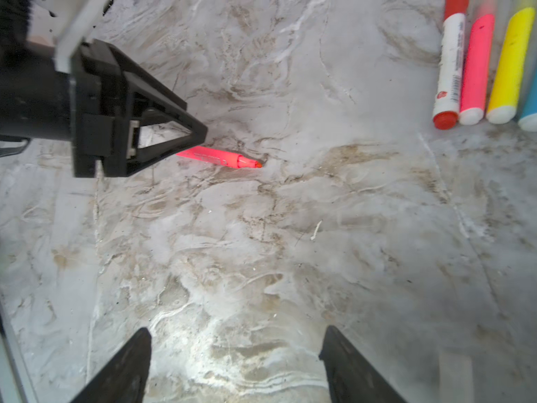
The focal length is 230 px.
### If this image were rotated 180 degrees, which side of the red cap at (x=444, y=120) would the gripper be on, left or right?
right

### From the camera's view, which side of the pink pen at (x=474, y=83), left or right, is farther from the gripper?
right

